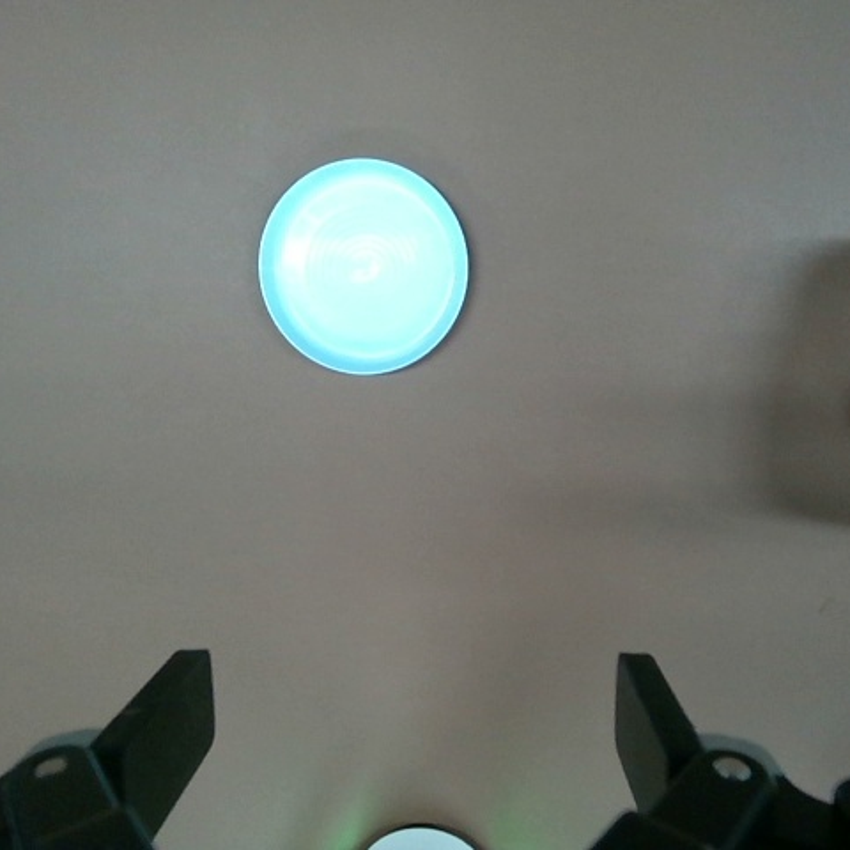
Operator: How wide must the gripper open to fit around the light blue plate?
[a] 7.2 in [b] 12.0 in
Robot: a
